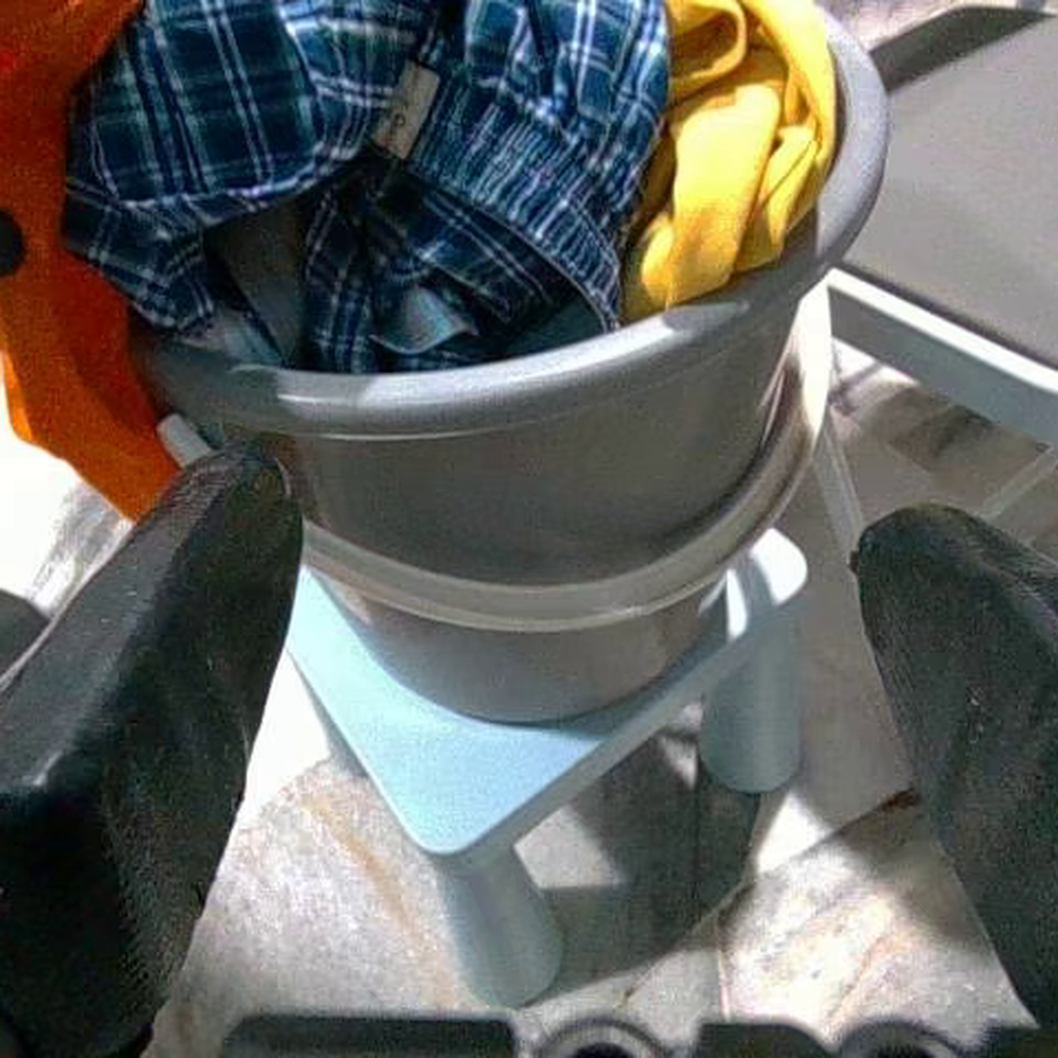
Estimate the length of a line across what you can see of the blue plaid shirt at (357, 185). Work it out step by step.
True size ≈ 16.2 cm
Edges: (69, 185), (638, 185)
Size in pixels = 638 − 69 = 569 px
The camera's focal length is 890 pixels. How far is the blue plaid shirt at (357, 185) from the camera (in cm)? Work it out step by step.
Depth = focal length × true size ÷ size in pixels = 890 × 16.2 ÷ 569 = 25.3 cm
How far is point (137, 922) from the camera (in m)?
0.065
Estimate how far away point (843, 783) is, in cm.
78.4
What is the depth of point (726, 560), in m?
0.369
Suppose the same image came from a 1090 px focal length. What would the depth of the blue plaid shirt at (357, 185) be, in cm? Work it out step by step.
Depth = focal length × true size ÷ size in pixels = 1090 × 16.2 ÷ 569 = 31.0 cm
